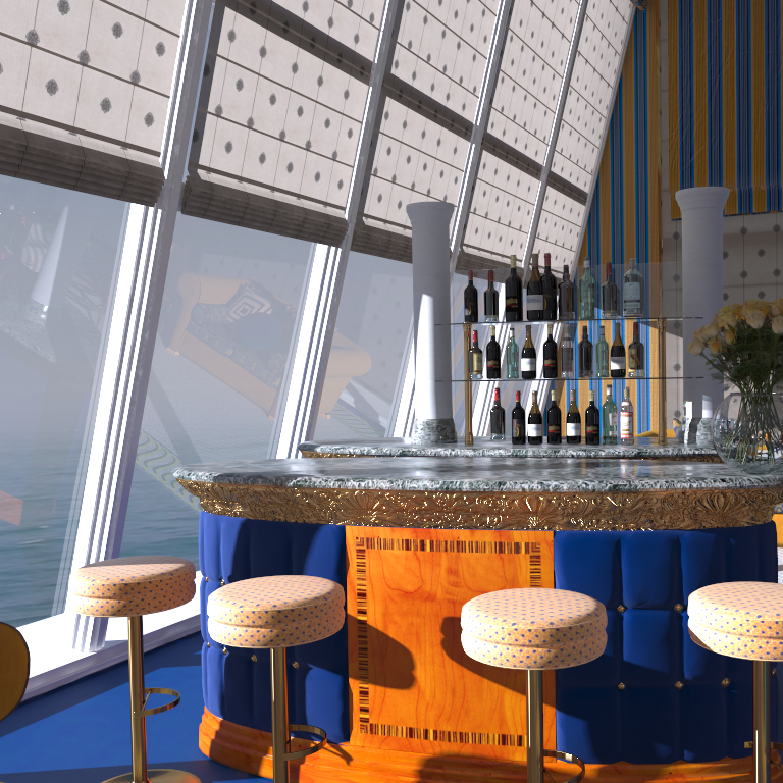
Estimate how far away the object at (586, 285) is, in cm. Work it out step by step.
Edge pixels: (587, 258), (587, 319)
Real span ≈ 27.1 cm
Span in the image = 319 − 258 = 61 px
Focal length ≈ 900 px
Distance from the camera = focal length × real span ÷ span in the image = 900 × 27.1 ÷ 61 = 399.8 cm
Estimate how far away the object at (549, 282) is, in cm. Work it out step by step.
Edge pixels: (549, 253), (549, 321)
Real span ≈ 30.5 cm
Span in the image = 321 − 253 = 68 px
Distance from the camera = focal length × real span ÷ span in the image = 900 × 30.5 ÷ 68 = 403.7 cm
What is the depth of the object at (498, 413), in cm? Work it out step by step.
Edge pixels: (497, 387), (497, 441)
Real span ≈ 24.7 cm
Span in the image = 441 − 387 = 54 px
Distance from the camera = focal length × real span ÷ span in the image = 900 × 24.7 ÷ 54 = 411.7 cm
